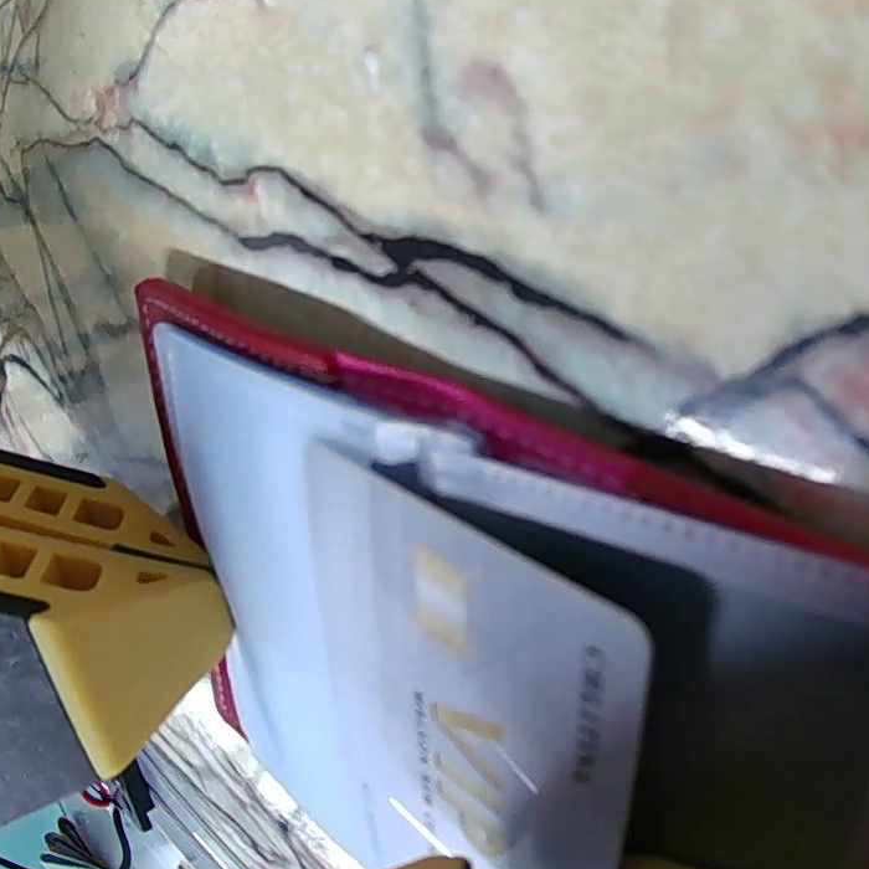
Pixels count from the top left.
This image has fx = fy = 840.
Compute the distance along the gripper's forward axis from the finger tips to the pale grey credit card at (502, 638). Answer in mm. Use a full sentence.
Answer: Only counting the approach direction, the pale grey credit card at (502, 638) is forward of the fingertip plane by 6 millimetres.
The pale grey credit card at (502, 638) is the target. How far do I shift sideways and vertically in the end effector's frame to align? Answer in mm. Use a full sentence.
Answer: In the gripper's frame, pointing the fingers straight at the pale grey credit card at (502, 638) calls for a shift of 7 millimetres left and 26 millimetres up.
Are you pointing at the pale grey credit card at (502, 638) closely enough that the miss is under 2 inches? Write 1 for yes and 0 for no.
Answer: 1
